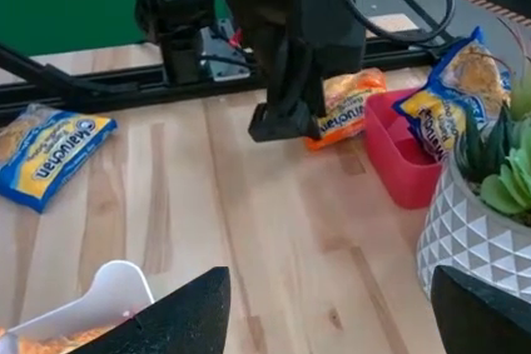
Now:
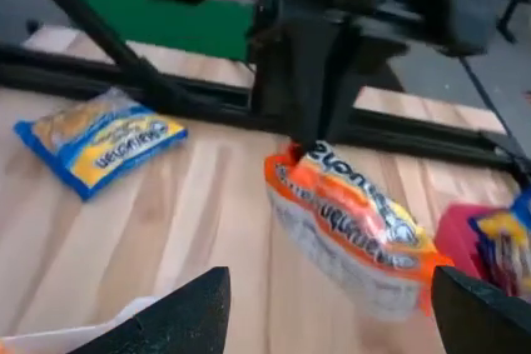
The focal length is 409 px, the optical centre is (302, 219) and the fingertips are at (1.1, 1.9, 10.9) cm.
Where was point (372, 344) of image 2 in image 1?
[331, 245]
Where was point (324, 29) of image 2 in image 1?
out of view
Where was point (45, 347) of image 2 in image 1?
[41, 329]
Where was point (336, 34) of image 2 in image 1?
out of view
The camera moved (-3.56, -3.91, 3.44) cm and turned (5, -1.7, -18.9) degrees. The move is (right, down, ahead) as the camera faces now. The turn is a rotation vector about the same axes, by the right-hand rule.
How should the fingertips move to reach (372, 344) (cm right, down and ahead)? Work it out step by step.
Match in image 1: (331, 245)
Lens distortion: small
Corrected for the turn = (331, 245) rotated by (-5, 1.7, 18.9) degrees = (327, 291)
Disparity in y = 291 - 344 = -53 px
Pixels from centre = 291 - 219 = 72 px
Depth = (focal length * move down - pixels from centre * move ahead) / disparity = (409 * (-3.91) - 72 * 3.44) / (-53) = (-1599.19 - 247.68) / (-53) = -1846.87 / (-53) = 34.8 cm
Right of the camera = (x - centre x) * depth / focal length = (372 - 302) * 34.8 / 409 = 6.0 cm
Down from the camera = (y - centre y) * depth / focal length = (344 - 219) * 34.8 / 409 = 10.6 cm
From the fingertips = (right, down, depth) - fingertips = (6.0, 10.6, 34.8) - (1.1, 1.9, 10.9) = (4.9, 8.7, 23.9) cm
If I closed now, would that point be between the fingertips? no
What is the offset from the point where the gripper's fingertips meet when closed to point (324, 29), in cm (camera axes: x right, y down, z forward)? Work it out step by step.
Match in image 1: out of view, so can't triangulate
Depth by eye ≈ 18.9 cm
Right of the camera = (x - centre x) * depth / focal length = (324 - 302) * 18.9 / 409 = 1.0 cm
Down from the camera = (y - centre y) * depth / focal length = (29 - 219) * 18.9 / 409 = -8.8 cm
From the fingertips = (right, down, depth) - fingertips = (1.0, -8.8, 18.9) - (1.1, 1.9, 10.9) = (-0.1, -10.7, 8.0) cm
If I closed now, would that point be between the fingertips? no
